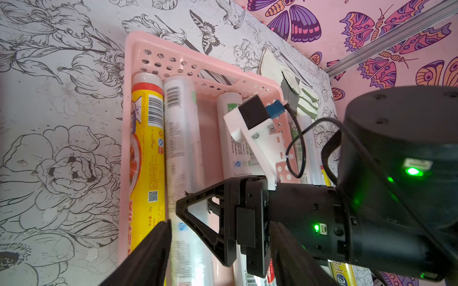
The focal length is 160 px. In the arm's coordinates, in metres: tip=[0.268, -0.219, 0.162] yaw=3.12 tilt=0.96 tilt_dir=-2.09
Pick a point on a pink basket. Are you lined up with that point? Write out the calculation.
Pink basket: at (155, 56)
Where the gripper would land if it went straight down: (165, 215)
Error right in the image: about -0.041 m
Error up in the image: about 0.172 m
Image right, in the arm's axes = (cos(yaw), sin(yaw)) = (cos(3.12), sin(3.12)) = (-1.000, 0.022)
Image up, in the arm's axes = (-sin(yaw), cos(yaw)) = (-0.022, -1.000)
Move = error right * image right + error up * image up = -0.041 * (-1.000, 0.022) + 0.172 * (-0.022, -1.000) = (0.037, -0.173) m
Target = tip + move = (0.268, -0.219) + (0.037, -0.173) = (0.305, -0.392) m
Distance to move = sqrt(0.037^2 + (-0.173)^2) = 0.177 m
Lined up (within 0.02 m)? 0.177 >= 0.02, so no
